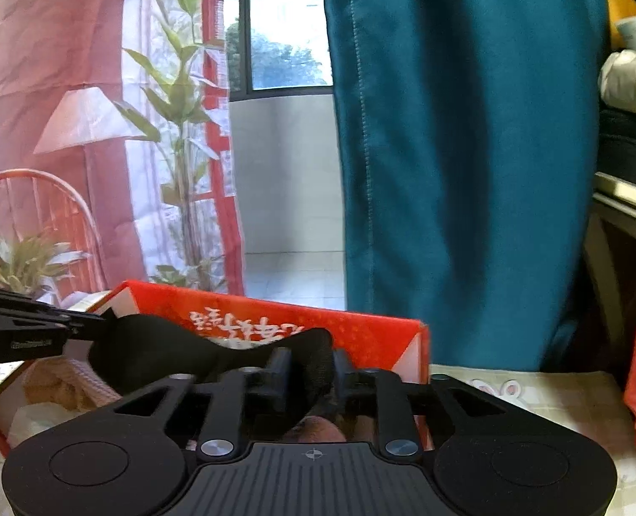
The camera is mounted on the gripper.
So how far away from us is the surface at (303,234) in this picture? (in centimeters) Digits only.
202.2
So how far away from us is the red box at (367,329) in this picture? (in centimeters) Digits only.
23.7
So how far away from us is the surface at (122,255) in this picture? (in centimeters) Digits only.
61.1
So how far away from us is the surface at (502,325) in this picture? (in centimeters) Digits only.
32.3
So how far away from us is the surface at (445,309) in this picture? (in centimeters) Digits only.
35.5
So how far away from us is the surface at (88,123) in this picture? (in centimeters) Digits only.
46.3
So how far away from us is the surface at (120,454) in this picture? (in centimeters) Digits only.
4.4
What's the 3D distance the red box at (367,329) to the surface at (211,287)? (in centimeters) Digits only.
77.4
